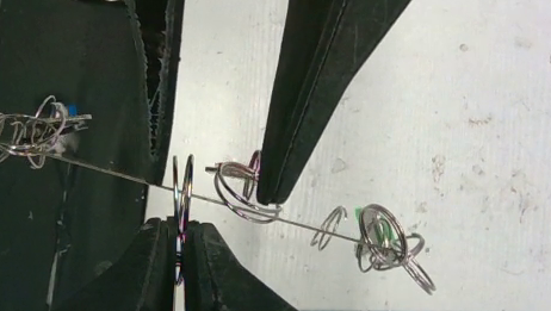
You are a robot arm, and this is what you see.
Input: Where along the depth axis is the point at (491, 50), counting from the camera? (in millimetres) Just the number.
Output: 457
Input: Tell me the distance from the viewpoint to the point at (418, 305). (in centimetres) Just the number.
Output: 42.5
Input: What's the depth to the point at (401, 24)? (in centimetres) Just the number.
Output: 44.5
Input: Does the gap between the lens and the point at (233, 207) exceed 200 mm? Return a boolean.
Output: true
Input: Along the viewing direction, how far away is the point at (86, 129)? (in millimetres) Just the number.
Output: 384
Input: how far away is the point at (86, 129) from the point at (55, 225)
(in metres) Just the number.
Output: 0.078
